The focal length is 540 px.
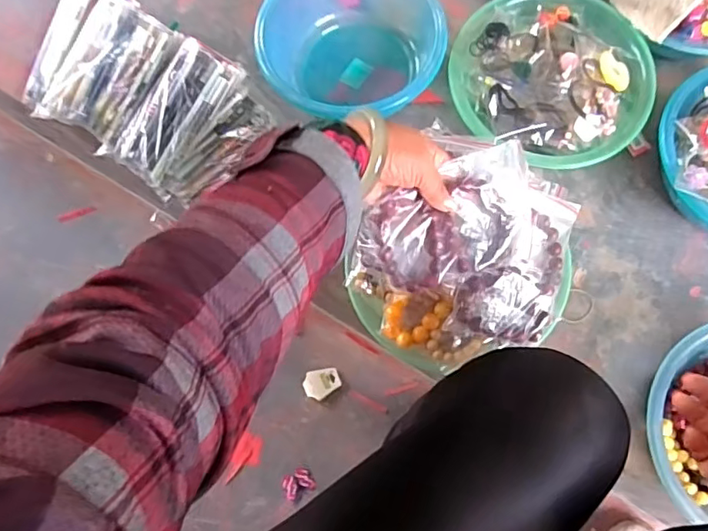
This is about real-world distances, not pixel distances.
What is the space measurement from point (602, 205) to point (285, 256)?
1.594ft

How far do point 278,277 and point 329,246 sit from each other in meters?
0.068

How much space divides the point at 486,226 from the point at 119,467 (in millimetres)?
377

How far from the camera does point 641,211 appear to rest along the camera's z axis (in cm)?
65.1

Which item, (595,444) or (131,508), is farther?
(595,444)

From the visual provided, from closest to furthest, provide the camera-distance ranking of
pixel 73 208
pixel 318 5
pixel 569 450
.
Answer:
pixel 569 450 < pixel 318 5 < pixel 73 208

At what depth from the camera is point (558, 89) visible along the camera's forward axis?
2.058ft

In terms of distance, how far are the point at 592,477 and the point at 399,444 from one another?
0.137m

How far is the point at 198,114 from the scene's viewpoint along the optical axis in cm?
62.5

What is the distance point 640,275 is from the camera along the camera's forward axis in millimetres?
628

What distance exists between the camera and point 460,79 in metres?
0.652

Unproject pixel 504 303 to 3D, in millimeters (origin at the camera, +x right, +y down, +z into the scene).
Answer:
(149, 38, 518)

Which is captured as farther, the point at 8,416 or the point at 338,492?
the point at 338,492

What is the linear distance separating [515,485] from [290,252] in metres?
0.213

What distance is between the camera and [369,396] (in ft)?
2.607

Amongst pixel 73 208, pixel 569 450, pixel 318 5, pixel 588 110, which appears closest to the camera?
pixel 569 450

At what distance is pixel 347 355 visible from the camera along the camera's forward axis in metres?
0.809

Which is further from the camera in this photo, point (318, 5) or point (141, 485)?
point (318, 5)

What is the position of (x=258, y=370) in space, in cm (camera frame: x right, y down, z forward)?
(-5.3, 6.0, 31.1)

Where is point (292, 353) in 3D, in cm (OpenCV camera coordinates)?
(-8.8, 13.3, 81.8)

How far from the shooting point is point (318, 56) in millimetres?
731

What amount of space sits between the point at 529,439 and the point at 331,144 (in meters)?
0.247

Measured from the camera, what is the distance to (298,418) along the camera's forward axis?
787mm
